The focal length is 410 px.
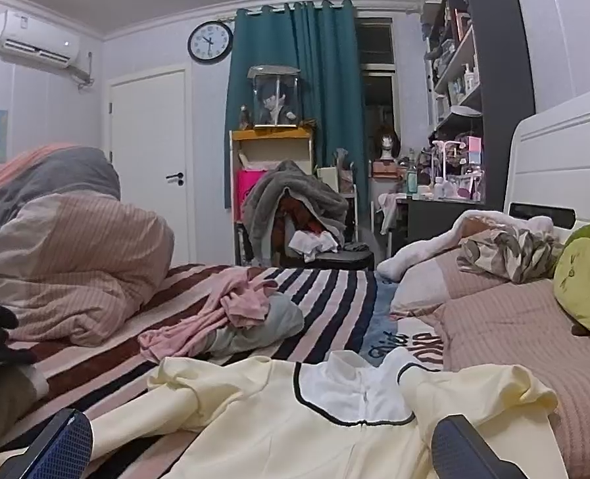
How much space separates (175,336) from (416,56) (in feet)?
10.25

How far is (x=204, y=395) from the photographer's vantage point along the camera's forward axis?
46.7 centimetres

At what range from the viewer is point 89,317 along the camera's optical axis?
2.492 feet

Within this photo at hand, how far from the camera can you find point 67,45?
9.067ft

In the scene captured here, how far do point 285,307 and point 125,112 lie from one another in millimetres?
3325

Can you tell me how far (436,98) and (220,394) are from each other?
8.204ft

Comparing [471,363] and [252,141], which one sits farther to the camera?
[252,141]

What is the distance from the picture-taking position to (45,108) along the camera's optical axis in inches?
107.60

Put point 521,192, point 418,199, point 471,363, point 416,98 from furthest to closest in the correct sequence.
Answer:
1. point 416,98
2. point 418,199
3. point 521,192
4. point 471,363

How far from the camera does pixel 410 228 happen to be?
5.370 ft

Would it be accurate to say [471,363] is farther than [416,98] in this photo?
No

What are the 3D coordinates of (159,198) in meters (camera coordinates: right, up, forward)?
(-1.188, 0.389, 3.450)

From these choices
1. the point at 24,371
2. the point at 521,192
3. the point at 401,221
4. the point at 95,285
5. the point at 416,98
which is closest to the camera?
the point at 24,371

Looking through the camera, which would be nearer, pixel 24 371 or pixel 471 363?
pixel 24 371

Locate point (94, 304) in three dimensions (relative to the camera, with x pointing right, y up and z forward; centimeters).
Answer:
(-43.1, -13.1, 78.9)

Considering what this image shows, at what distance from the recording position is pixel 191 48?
329.2 cm

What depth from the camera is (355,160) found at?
3.05 meters

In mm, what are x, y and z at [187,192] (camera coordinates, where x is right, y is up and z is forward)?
(-920, 422, 3404)

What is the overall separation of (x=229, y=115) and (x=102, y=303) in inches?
104.01

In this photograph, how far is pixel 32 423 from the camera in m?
0.42

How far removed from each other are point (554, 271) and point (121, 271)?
1004 millimetres

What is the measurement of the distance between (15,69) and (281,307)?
297.0 centimetres

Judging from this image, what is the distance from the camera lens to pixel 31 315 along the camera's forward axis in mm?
733
